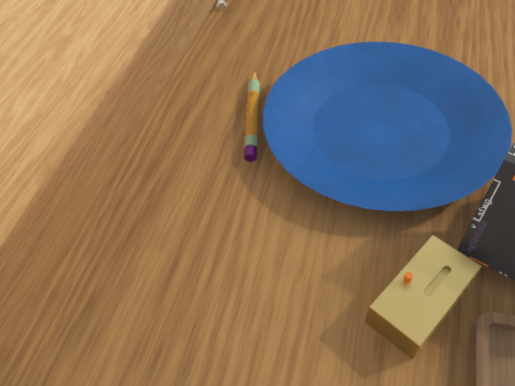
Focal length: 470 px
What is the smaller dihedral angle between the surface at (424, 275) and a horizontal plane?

Roughly 0°.

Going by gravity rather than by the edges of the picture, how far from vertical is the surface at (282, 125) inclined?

Roughly 64°.

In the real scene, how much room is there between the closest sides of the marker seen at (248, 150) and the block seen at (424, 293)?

Roughly 19 cm.

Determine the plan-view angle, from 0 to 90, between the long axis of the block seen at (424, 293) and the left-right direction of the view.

Roughly 45°.

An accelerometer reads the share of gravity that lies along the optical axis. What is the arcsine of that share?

Roughly 52°.

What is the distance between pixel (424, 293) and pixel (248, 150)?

Roughly 22 cm.

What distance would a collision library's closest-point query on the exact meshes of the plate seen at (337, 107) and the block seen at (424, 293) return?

Roughly 3 cm.

